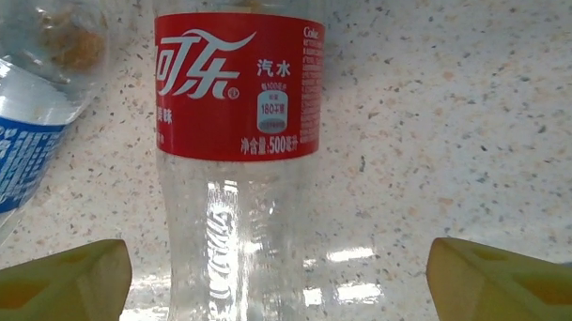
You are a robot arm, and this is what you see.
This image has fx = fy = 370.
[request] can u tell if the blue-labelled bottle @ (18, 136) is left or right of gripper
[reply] Left
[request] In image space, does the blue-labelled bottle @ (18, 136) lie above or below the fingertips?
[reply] Above
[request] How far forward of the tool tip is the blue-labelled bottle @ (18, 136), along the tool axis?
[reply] Approx. 4.5 cm
